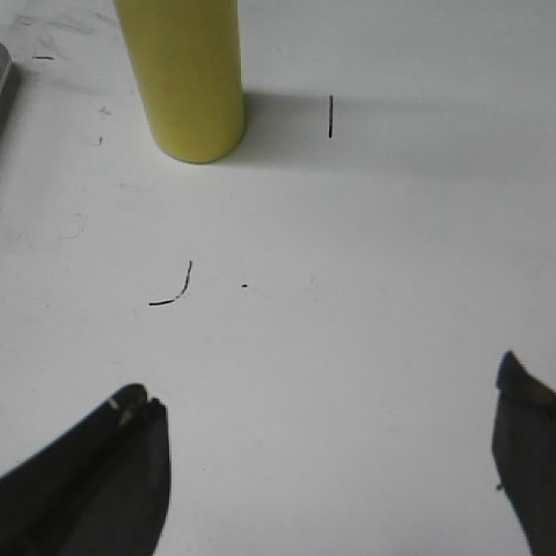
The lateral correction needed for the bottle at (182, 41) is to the left.
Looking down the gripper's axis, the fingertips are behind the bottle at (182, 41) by 212mm.
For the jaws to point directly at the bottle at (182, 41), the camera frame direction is up.
